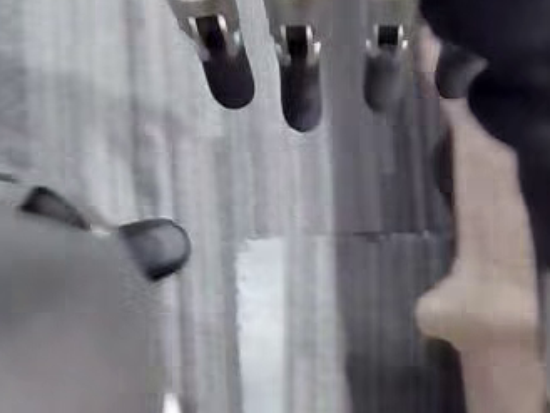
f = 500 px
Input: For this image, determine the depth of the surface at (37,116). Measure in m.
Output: 0.566 m
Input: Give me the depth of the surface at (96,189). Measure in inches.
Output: 22.6 in
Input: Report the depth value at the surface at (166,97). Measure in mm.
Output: 592 mm
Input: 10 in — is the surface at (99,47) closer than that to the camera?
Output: No
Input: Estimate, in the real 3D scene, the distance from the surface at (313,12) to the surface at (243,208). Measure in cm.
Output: 48.6 cm
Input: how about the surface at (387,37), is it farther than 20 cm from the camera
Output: No
